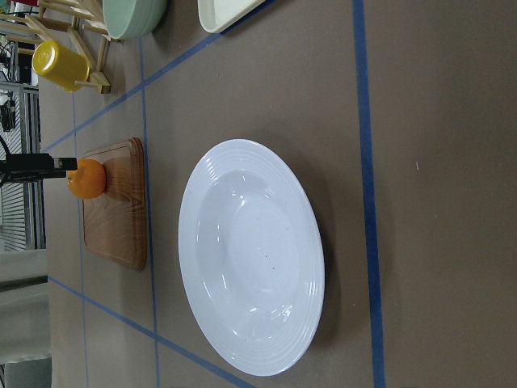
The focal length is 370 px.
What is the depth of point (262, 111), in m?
0.379
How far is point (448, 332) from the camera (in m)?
0.246
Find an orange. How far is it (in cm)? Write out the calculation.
Location: (86, 181)
Opposite edges: (87, 159), (87, 198)
Size in the image = 198 - 159 = 39 px
Physical size ≈ 7.1 cm
Distance from the camera = focal length · physical size / size in the image = 370 · 7.1 / 39 = 67.4 cm
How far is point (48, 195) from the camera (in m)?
1.137
